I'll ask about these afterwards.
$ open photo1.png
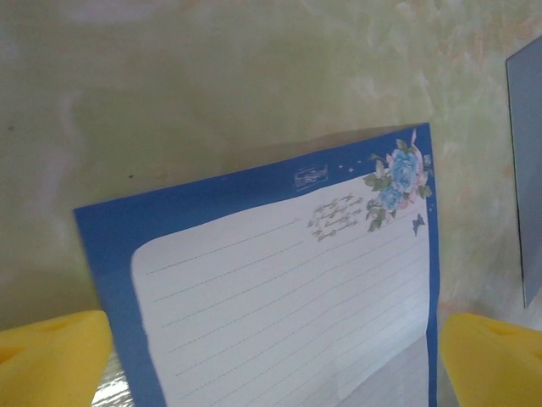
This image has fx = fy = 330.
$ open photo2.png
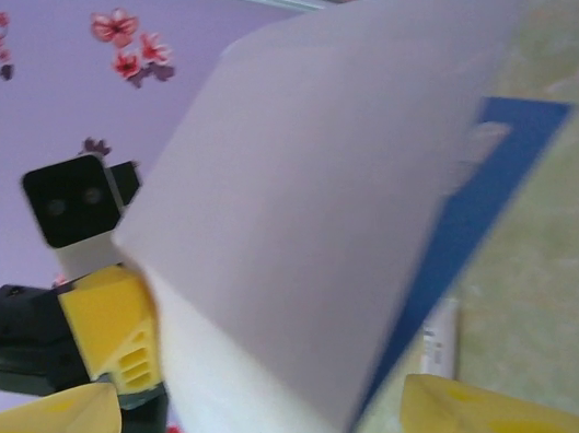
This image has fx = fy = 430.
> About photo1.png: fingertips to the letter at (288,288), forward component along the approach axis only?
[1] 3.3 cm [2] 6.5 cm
[1] 3.3 cm
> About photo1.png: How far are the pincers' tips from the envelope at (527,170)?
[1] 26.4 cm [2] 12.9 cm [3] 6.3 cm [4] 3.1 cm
[1] 26.4 cm
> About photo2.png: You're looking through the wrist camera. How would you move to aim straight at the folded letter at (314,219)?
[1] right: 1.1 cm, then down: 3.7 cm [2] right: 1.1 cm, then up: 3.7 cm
[2] right: 1.1 cm, then up: 3.7 cm
